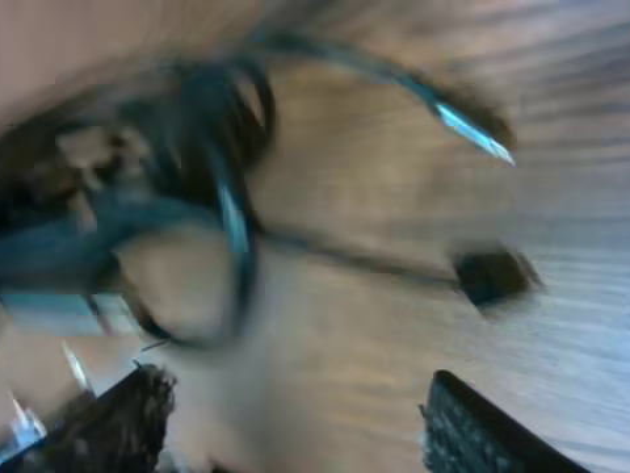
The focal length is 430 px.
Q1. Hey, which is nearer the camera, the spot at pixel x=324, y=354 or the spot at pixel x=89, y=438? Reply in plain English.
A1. The spot at pixel x=89, y=438 is nearer.

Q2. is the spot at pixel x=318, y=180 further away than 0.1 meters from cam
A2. Yep.

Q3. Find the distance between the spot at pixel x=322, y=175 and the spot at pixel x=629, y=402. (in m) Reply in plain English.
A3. Around 0.151 meters, point to point.

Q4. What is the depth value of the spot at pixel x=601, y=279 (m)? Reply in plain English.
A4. About 0.146 meters.

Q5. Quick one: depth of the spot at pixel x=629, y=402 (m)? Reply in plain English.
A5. 0.157 meters, roughly.

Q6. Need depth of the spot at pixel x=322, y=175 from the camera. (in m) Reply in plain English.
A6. Depth: 0.207 meters.

